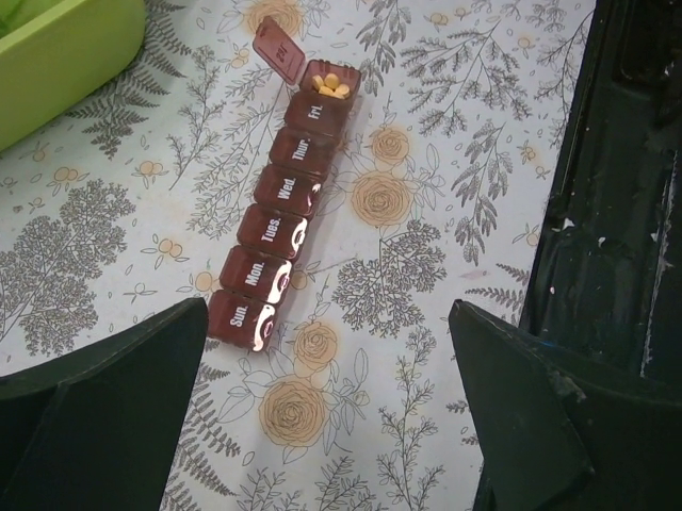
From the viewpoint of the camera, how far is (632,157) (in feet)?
0.958

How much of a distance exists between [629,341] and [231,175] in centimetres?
27.8

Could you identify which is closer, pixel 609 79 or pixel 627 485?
pixel 627 485

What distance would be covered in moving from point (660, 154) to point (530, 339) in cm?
27.6

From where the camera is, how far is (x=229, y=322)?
23.8cm

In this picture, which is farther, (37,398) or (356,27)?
(356,27)

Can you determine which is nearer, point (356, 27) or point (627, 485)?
point (627, 485)

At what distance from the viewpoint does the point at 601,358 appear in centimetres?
25.5

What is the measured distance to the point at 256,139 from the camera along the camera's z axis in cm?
29.6

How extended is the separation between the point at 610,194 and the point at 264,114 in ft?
0.815

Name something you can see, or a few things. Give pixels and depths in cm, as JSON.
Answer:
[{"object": "red pill organiser", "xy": [282, 202], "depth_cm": 25.8}]

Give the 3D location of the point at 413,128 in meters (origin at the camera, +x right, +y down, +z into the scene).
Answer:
(0.058, -0.094, 0.298)

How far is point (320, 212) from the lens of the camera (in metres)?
0.281

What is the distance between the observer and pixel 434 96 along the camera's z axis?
0.304m

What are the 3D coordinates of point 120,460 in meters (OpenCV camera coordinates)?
(-0.046, 0.044, 0.091)

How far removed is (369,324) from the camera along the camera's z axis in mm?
260

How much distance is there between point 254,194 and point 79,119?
0.154 m

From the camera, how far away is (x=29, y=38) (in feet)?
0.743
